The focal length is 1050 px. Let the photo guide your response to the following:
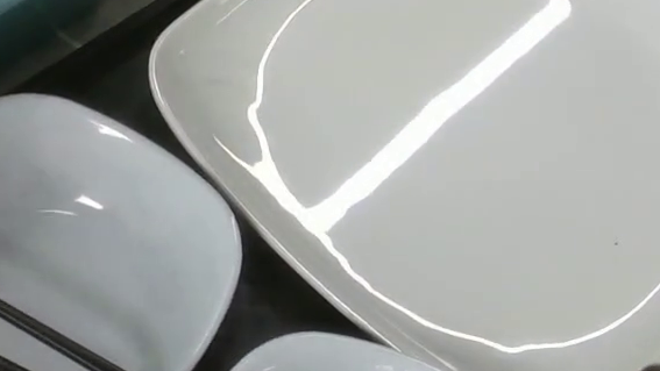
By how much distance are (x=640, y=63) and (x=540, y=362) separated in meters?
0.171

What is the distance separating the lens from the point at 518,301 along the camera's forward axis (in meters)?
0.418

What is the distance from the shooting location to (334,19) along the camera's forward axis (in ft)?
1.553

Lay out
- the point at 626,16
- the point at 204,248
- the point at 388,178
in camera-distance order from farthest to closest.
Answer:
1. the point at 626,16
2. the point at 388,178
3. the point at 204,248

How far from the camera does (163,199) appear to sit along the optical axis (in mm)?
392

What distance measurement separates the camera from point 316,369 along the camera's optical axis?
0.367m

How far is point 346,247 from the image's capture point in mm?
414

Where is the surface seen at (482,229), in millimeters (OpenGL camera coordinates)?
(63, -18, -432)

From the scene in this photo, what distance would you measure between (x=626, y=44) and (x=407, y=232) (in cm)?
16.1

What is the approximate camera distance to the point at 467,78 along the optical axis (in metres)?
0.472

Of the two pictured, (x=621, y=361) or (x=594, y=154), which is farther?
(x=594, y=154)

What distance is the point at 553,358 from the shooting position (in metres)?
0.405

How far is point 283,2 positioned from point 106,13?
3.08 inches

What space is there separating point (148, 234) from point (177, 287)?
0.090 ft

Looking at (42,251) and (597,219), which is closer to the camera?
(42,251)

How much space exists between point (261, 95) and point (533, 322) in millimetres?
145

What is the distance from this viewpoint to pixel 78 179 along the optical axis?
0.397 metres

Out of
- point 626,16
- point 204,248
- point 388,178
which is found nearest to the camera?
point 204,248

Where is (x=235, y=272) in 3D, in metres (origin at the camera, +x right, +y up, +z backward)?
(-0.033, -0.031, -0.370)

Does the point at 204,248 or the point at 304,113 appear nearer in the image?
the point at 204,248

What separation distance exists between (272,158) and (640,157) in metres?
0.166

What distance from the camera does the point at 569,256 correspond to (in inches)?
17.08

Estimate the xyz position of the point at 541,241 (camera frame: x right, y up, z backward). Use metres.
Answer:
(0.087, -0.023, -0.435)
